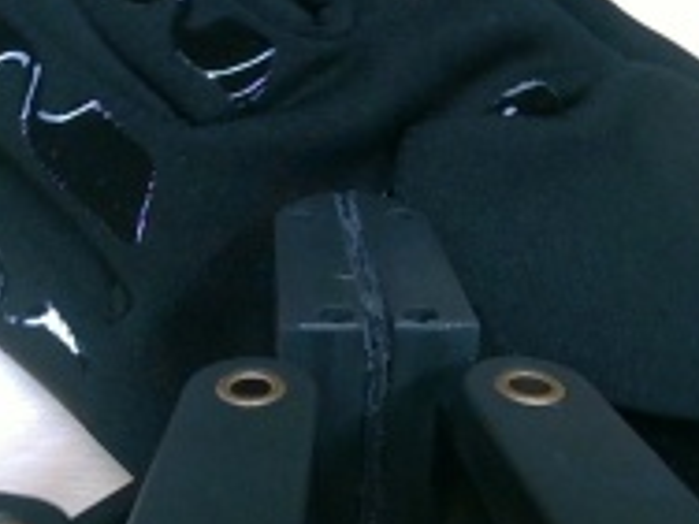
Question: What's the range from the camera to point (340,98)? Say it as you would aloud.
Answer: One hundred fifteen millimetres

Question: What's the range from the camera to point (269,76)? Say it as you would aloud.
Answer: One hundred fourteen millimetres

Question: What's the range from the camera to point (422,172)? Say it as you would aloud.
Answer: One hundred fifteen millimetres

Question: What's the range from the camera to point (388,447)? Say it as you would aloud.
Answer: Eighty-six millimetres

